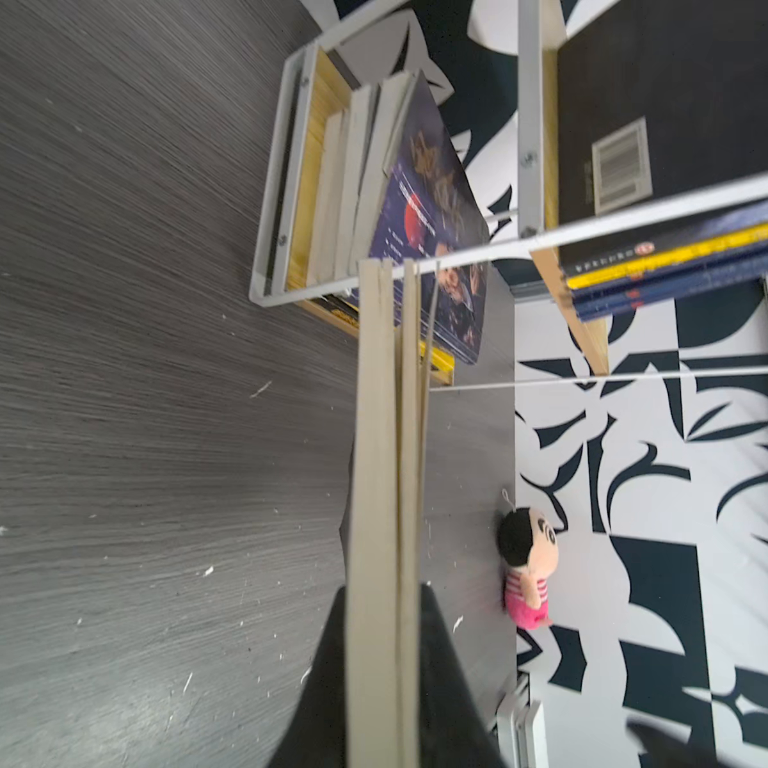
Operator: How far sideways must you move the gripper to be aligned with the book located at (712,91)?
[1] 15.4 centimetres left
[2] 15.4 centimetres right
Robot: [2] 15.4 centimetres right
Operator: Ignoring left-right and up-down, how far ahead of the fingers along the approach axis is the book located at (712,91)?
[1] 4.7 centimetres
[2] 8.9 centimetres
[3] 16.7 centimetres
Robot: [3] 16.7 centimetres
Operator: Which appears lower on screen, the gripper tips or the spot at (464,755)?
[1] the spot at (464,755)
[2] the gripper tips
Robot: [1] the spot at (464,755)
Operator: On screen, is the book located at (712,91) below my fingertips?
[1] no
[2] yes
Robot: [1] no
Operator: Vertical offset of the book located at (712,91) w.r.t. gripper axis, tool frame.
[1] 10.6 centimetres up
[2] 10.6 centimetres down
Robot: [1] 10.6 centimetres up
